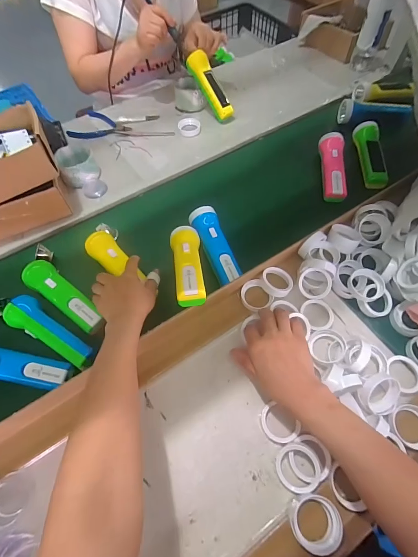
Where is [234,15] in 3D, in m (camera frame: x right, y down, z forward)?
(0.110, -1.159, 1.292)

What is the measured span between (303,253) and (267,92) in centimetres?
52.5

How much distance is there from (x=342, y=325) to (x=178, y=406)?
0.287 metres

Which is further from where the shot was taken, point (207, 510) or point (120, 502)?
point (207, 510)

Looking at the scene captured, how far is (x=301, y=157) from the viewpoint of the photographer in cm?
65.0

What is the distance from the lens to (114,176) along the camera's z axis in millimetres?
647

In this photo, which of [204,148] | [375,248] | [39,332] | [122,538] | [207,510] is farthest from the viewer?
[204,148]

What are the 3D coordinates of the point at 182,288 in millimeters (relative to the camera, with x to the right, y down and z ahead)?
(-38, 15, 425)

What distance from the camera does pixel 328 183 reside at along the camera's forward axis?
595 millimetres

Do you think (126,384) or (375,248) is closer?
(126,384)

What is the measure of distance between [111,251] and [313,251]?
0.359 m

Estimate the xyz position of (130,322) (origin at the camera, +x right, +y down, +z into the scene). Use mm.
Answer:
(-104, 58, 389)

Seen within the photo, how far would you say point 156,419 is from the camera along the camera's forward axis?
0.411 meters

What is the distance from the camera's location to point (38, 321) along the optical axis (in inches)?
17.34

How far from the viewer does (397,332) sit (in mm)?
476

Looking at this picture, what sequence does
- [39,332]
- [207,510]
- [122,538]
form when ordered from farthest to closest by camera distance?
[39,332] > [207,510] > [122,538]

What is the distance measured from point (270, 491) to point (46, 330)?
0.378 m

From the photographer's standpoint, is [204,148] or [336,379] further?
[204,148]

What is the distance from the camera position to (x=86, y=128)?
74.1 cm

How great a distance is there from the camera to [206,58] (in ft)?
2.264

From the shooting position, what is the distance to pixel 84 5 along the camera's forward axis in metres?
0.692

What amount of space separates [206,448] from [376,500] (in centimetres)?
20.2

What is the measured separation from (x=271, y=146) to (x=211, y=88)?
201mm
